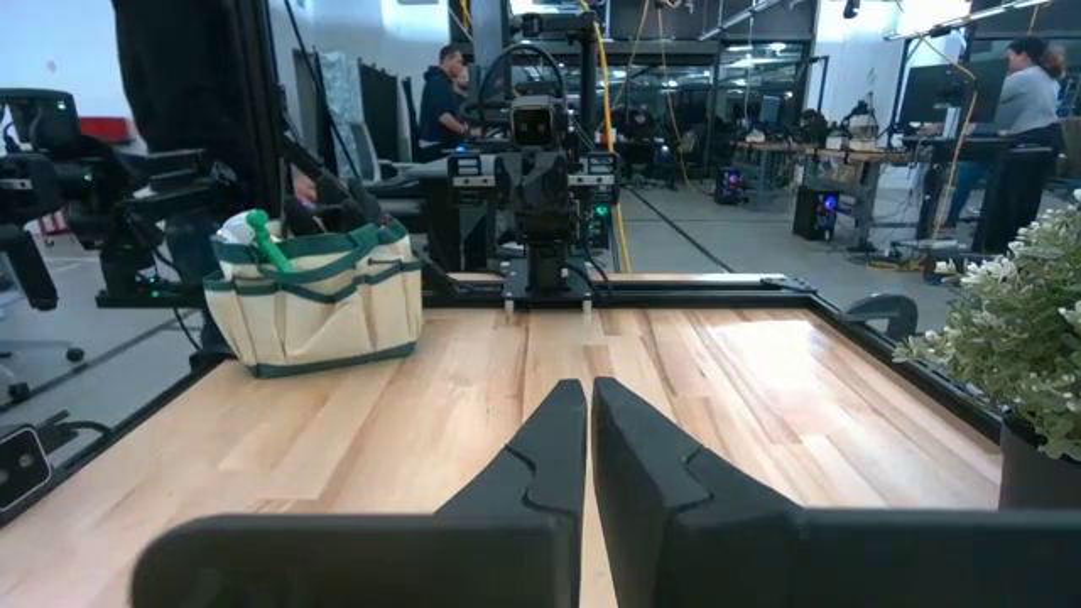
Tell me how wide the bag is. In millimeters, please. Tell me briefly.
Looks like 139 mm.

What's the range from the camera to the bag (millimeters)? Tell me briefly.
535 mm from the camera.

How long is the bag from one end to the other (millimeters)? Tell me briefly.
around 201 mm

